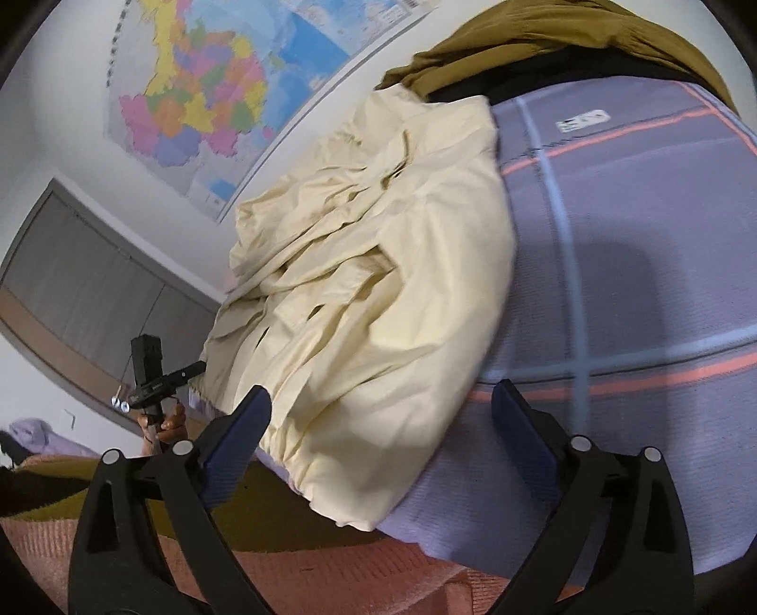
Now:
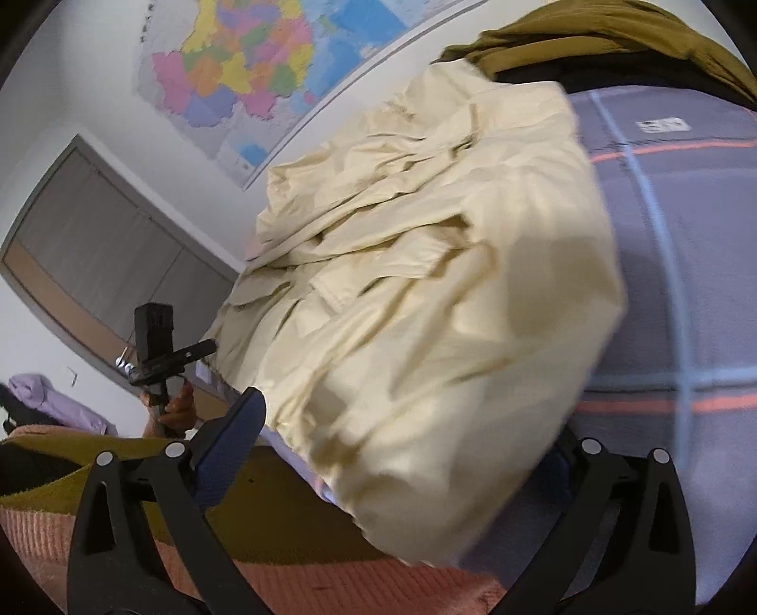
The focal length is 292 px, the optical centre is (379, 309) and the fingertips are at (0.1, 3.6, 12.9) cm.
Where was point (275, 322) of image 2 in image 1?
[250, 350]
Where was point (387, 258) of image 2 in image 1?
[325, 288]
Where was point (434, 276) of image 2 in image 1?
[360, 299]
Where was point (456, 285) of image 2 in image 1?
[370, 306]
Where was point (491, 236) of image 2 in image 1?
[399, 262]
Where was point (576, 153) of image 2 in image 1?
[484, 169]
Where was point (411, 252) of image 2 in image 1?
[340, 282]
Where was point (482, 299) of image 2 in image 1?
[392, 316]
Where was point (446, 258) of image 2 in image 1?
[369, 283]
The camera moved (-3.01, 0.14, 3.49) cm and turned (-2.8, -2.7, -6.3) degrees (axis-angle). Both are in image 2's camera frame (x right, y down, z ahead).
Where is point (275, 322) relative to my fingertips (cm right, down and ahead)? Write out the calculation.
Same point in image 1: (250, 350)
Lens distortion: too large to triangulate
Depth ≈ 25.5 cm
Right of the camera ≈ -9.5 cm
Down from the camera ≈ 1.2 cm
Offset = (right, down, depth) − fingertips = (-9.5, 1.2, 25.5) − (0.1, 3.6, 12.9) = (-9.6, -2.4, 12.6) cm
Would closing now pinch that exact spot? no
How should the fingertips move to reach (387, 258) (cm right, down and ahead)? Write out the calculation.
Same point in image 1: (325, 288)
Lens distortion: small
Corrected for the turn = (325, 288) rotated by (2.8, 2.7, 6.3) degrees = (342, 269)
Shift in x = 342 − 387 = -45 px
Pixels from centre = 342 − 379 = -37 px
Depth = (focal length × move right − pixels from centre × move ahead) / shift = (292 × (-3.01) − (-37) × 3.49) / (-45) = (-878.92 − (-129.13)) / (-45) = -749.79 / (-45) = 16.7 cm
Right of the camera = (x − centre x) × depth / focal length = (387 − 379) × 16.7 / 292 = 0.5 cm
Down from the camera = (y − centre y) × depth / focal length = (258 − 309) × 16.7 / 292 = -2.9 cm
Offset = (right, down, depth) − fingertips = (0.5, -2.9, 16.7) − (0.1, 3.6, 12.9) = (0.4, -6.5, 3.8) cm
Would closing now pinch that exact spot? no
